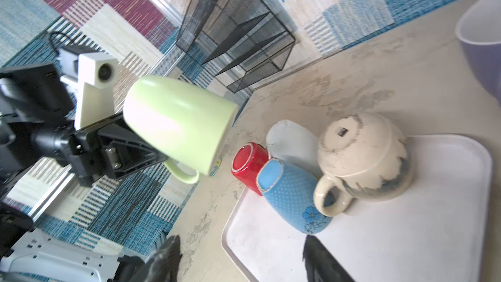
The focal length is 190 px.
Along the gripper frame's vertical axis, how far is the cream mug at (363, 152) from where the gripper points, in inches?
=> It's 0.8 in down.
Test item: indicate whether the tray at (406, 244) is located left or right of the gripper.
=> Pretty sure it's right.
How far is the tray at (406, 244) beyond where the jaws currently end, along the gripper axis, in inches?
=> Looks like 3.0 in.
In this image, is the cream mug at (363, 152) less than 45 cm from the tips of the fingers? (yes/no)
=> yes
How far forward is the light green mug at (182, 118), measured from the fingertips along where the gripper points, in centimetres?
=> 10.8 cm ahead.
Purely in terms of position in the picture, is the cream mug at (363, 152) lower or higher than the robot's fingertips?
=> In the picture, the cream mug at (363, 152) appears higher than the robot's fingertips.
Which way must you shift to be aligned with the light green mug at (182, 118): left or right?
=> left
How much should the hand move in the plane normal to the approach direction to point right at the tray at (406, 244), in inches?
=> It's 7.0 in right and 4.0 in down in the gripper's frame.
